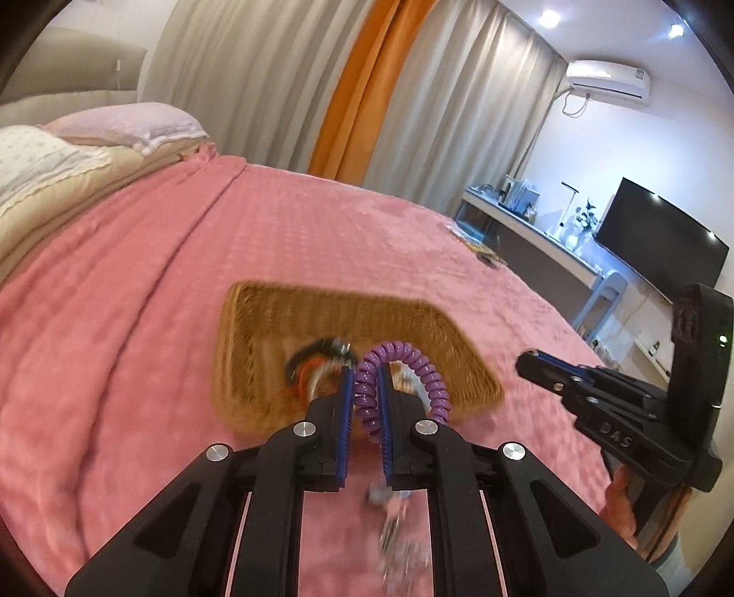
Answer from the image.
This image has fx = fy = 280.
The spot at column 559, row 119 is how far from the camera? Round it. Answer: Roughly 1.67 metres.
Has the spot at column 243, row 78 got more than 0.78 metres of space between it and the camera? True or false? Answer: True
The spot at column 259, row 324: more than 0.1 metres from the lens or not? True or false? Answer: True
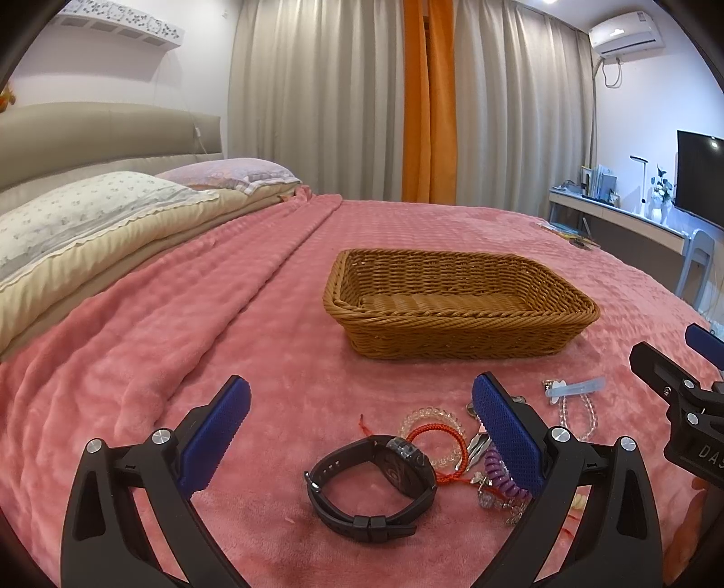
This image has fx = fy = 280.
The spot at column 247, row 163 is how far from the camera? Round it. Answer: Roughly 0.94 metres.
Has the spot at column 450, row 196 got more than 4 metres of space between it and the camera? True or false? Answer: False
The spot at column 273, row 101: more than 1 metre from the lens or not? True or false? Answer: True
